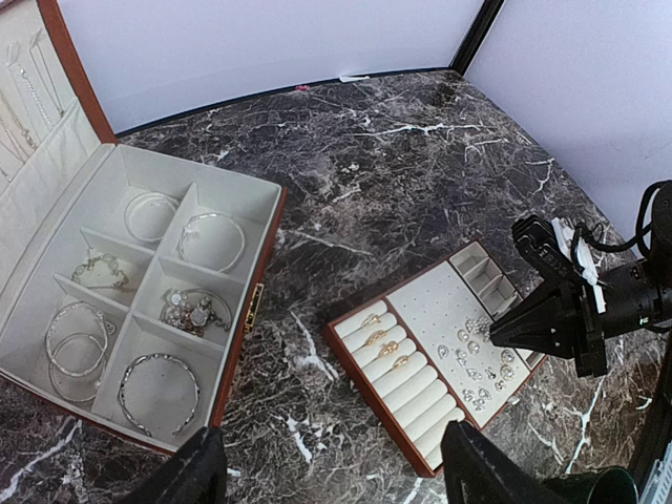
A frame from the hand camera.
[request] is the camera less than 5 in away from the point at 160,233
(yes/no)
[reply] no
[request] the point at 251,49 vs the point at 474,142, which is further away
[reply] The point at 474,142 is farther.
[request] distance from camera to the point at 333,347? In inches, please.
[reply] Roughly 11.6 in from the viewpoint.
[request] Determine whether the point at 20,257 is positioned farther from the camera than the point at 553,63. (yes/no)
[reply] no
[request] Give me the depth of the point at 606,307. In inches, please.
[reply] 8.8 in.
